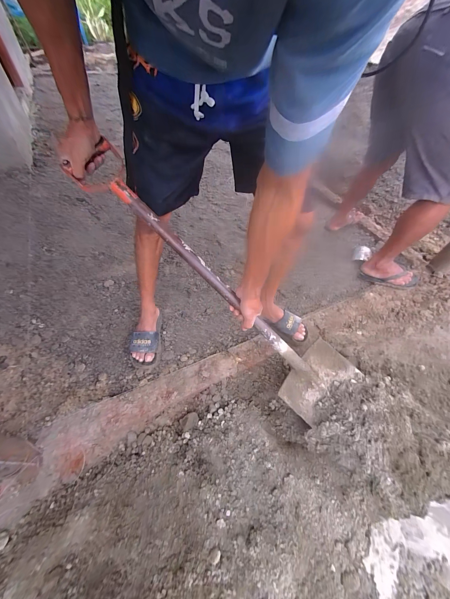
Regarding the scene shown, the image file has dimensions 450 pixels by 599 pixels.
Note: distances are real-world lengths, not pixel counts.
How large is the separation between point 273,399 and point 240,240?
2.697ft

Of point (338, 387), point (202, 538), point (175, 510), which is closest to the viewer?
point (202, 538)

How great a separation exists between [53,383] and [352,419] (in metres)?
0.903

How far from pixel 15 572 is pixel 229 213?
154.7 cm

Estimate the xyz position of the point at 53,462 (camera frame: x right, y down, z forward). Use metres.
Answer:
(-0.484, 0.460, 0.656)

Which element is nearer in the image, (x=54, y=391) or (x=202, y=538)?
(x=202, y=538)

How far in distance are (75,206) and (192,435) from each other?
1375mm

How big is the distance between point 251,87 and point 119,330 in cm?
83.9

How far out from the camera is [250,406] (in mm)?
743

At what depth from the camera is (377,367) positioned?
80.8cm

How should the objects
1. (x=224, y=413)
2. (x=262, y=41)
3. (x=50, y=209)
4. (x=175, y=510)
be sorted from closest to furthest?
(x=262, y=41)
(x=175, y=510)
(x=224, y=413)
(x=50, y=209)

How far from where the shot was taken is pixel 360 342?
35.04 inches

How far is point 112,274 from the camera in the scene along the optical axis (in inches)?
42.51

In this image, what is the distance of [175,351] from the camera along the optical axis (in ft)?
2.850

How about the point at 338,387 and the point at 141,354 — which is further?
the point at 141,354

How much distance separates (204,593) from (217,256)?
42.66 inches

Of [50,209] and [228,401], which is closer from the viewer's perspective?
[228,401]

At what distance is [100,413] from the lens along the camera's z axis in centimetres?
69.3

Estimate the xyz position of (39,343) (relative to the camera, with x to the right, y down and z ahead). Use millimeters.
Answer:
(-687, 165, 862)

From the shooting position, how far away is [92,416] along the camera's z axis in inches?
27.32

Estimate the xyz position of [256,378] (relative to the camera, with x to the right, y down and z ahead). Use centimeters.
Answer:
(11.1, 27.5, 80.6)

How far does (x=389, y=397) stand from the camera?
61.2 cm

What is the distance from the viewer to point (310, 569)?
16.96 inches
